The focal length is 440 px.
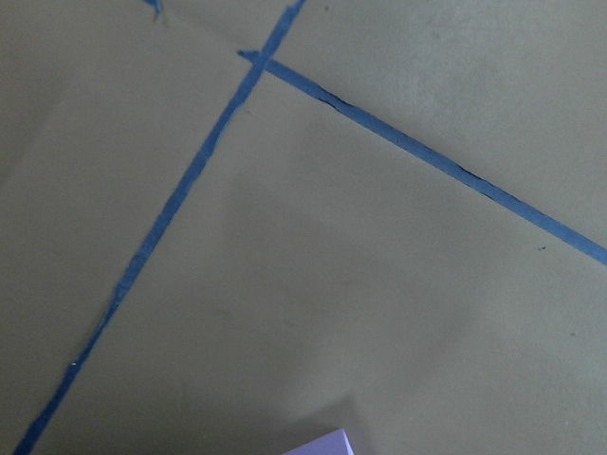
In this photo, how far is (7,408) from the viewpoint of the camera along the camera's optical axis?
1.001 feet

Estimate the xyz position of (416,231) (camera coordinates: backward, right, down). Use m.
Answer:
(-0.314, 0.080, 0.004)

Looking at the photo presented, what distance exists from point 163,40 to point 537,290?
12.76 inches

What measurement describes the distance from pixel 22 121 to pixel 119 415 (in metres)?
0.220

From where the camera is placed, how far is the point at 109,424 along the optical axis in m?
0.306

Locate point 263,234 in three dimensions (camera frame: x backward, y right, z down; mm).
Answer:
(-313, -30, 6)

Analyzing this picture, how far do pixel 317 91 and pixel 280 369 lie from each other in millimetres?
200

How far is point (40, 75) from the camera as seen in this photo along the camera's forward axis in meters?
0.316

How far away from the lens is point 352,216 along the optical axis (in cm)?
31.4

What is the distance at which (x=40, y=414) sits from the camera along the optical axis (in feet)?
1.002

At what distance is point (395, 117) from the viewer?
1.042 feet

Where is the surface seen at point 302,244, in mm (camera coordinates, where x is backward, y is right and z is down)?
(-313, -2, 13)

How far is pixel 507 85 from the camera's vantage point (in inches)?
12.57

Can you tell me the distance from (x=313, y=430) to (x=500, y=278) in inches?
6.73

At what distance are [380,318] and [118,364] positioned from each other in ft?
0.616

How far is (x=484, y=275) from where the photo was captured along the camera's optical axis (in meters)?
0.314

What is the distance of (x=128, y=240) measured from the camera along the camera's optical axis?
1.023ft

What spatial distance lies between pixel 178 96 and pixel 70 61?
0.083 metres
